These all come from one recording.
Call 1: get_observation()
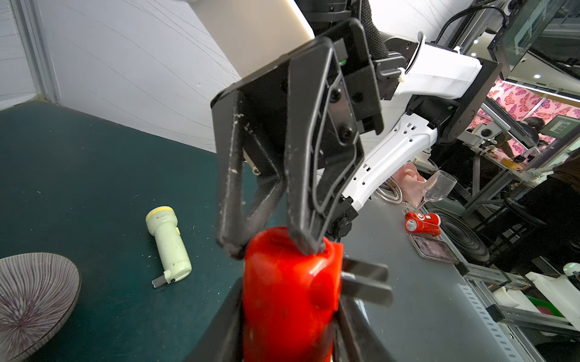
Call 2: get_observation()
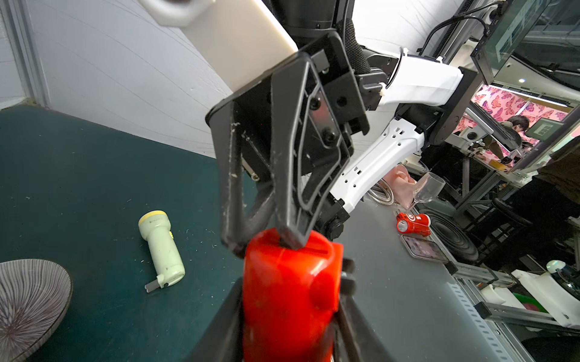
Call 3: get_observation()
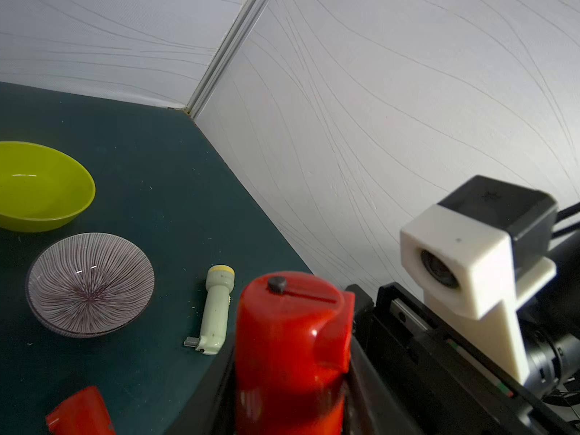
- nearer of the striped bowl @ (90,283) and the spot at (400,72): the striped bowl @ (90,283)
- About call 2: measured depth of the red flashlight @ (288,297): 6.8 cm
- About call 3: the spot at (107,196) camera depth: 38.5 cm
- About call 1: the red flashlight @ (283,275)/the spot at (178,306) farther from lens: the spot at (178,306)
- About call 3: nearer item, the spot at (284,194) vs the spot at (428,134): the spot at (428,134)
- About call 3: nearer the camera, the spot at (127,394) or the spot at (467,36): the spot at (127,394)
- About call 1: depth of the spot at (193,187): 48.5 cm
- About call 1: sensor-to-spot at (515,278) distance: 61.8 cm
